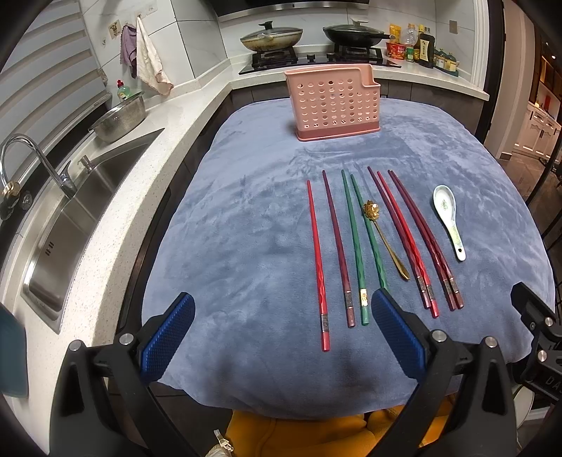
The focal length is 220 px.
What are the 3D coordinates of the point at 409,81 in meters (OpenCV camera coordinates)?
(0.558, -0.638, 0.649)

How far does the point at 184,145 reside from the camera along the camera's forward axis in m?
0.445

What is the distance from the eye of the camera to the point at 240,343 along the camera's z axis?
0.205 meters

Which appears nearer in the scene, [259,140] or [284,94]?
[259,140]

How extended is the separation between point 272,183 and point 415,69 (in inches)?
40.77

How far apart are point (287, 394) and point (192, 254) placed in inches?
8.45

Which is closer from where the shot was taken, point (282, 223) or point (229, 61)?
point (282, 223)

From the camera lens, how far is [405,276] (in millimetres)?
213

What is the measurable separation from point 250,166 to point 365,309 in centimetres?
30.8

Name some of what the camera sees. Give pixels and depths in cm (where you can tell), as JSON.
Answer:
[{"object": "gold flower spoon", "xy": [383, 237], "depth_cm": 25.4}, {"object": "pink perforated utensil holder", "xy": [333, 100], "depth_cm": 34.8}, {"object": "metal colander", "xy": [121, 118], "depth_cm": 55.1}, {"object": "faucet", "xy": [50, 169]}, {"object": "white ceramic spoon", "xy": [448, 218], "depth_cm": 24.3}, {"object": "blue-grey cloth", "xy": [246, 225], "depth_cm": 29.5}]

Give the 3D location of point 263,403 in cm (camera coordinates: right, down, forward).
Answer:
(-1.8, 17.7, 16.5)

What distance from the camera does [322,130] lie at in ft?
1.304

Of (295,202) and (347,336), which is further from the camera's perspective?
(295,202)

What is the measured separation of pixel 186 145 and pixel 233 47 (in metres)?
1.110

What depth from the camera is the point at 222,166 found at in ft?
1.343

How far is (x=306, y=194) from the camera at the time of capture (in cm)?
31.5

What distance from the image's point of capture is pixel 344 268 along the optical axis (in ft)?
0.776

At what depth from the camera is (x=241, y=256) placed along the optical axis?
0.271m
